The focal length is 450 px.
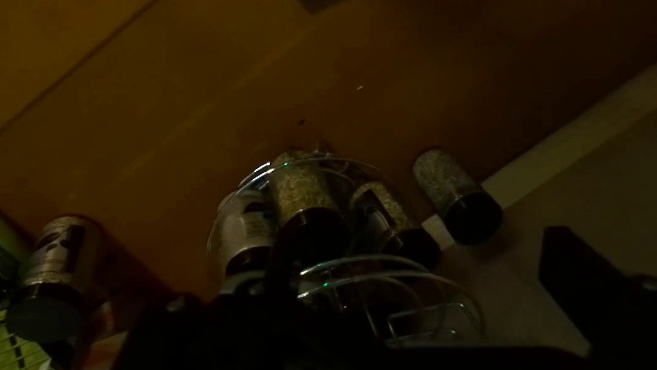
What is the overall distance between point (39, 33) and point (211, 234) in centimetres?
17.5

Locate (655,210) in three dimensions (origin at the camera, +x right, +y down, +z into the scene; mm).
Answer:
(254, 20, 346)

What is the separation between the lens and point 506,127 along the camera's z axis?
42.2 cm

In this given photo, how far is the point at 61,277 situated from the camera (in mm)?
311

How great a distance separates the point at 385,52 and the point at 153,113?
0.182 meters

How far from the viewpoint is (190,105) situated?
340 mm

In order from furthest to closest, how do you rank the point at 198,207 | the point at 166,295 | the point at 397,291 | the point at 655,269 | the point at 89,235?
the point at 166,295
the point at 198,207
the point at 89,235
the point at 655,269
the point at 397,291

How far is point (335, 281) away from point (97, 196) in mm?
218

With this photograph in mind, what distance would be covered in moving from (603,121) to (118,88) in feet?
1.357

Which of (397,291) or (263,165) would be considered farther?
(263,165)

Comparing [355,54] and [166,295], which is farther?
[166,295]

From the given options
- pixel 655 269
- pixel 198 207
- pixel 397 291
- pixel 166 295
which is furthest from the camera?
pixel 166 295

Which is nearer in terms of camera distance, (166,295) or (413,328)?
(413,328)

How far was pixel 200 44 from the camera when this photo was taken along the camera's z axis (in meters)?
0.318

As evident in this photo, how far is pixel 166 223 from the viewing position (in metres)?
0.391

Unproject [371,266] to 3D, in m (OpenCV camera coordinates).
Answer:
(0.027, 0.051, 0.281)

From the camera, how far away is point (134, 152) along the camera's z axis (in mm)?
350

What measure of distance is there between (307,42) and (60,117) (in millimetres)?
183

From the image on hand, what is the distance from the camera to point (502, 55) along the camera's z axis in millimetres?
381

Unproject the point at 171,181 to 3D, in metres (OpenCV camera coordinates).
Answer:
(-0.127, -0.003, 0.371)

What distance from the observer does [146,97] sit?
330 mm

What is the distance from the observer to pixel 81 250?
0.339 meters

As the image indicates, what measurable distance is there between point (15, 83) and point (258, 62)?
161 mm
